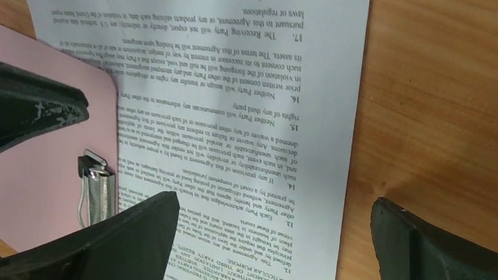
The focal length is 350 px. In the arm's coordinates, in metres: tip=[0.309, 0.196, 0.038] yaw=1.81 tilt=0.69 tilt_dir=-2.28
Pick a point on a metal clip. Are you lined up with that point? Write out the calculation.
Metal clip: pixel (97, 186)
Spot straight below the gripper: (293, 183)
Gap right in the picture ≈ -0.141 m
Gap up in the picture ≈ -0.024 m
Picture right, in the arm's axes = (cos(yaw), sin(yaw)) = (cos(1.81), sin(1.81)) = (-0.237, 0.972)
Picture up, in the arm's axes = (-sin(yaw), cos(yaw)) = (-0.972, -0.237)
Move = gap right · picture right + gap up · picture up = -0.141 · (-0.237, 0.972) + (-0.024) · (-0.972, -0.237) = (0.057, -0.131) m
New position = tip + move = (0.309, 0.196) + (0.057, -0.131) = (0.366, 0.065) m
Length of the move = √(0.057² + (-0.131)²) = 0.143 m
Lined up (within 0.02 m)? 0.143 ≥ 0.02, so no
